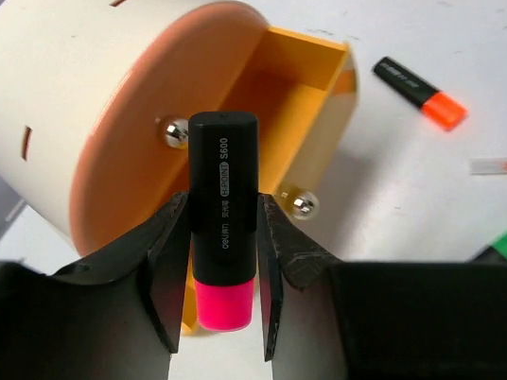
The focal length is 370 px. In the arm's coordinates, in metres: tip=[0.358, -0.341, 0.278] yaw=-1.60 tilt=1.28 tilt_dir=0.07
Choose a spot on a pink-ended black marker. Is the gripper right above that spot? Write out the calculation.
Pink-ended black marker: at (222, 138)
Going straight down, the gripper lands at: (224, 202)
Offset right in the picture ≈ 0.008 m
Offset up in the picture ≈ 0.017 m
Picture right, in the arm's axes = (cos(yaw), sin(yaw)) = (cos(-1.60), sin(-1.60)) = (-0.029, -1.000)
Picture up, in the arm's axes = (-sin(yaw), cos(yaw)) = (1.000, -0.029)
Move = offset right * picture right + offset up * picture up = 0.008 * (-0.029, -1.000) + 0.017 * (1.000, -0.029) = (0.017, -0.008) m
Target = tip + move = (0.358, -0.341) + (0.017, -0.008) = (0.375, -0.349) m
Distance to move = sqrt(0.017^2 + (-0.008)^2) = 0.019 m
Lined up (within 0.02 m)? 0.019 < 0.02, so yes
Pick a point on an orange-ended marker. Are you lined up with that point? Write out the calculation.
Orange-ended marker: at (435, 104)
Going straight down, the gripper lands at: (224, 202)
Offset right in the picture ≈ 0.136 m
Offset up in the picture ≈ 0.153 m
Picture right, in the arm's axes = (cos(yaw), sin(yaw)) = (cos(-1.60), sin(-1.60)) = (-0.029, -1.000)
Picture up, in the arm's axes = (-sin(yaw), cos(yaw)) = (1.000, -0.029)
Move = offset right * picture right + offset up * picture up = 0.136 * (-0.029, -1.000) + 0.153 * (1.000, -0.029) = (0.149, -0.140) m
Target = tip + move = (0.358, -0.341) + (0.149, -0.140) = (0.507, -0.481) m
Distance to move = sqrt(0.149^2 + (-0.140)^2) = 0.204 m
Lined up (within 0.02 m)? 0.204 >= 0.02, so no
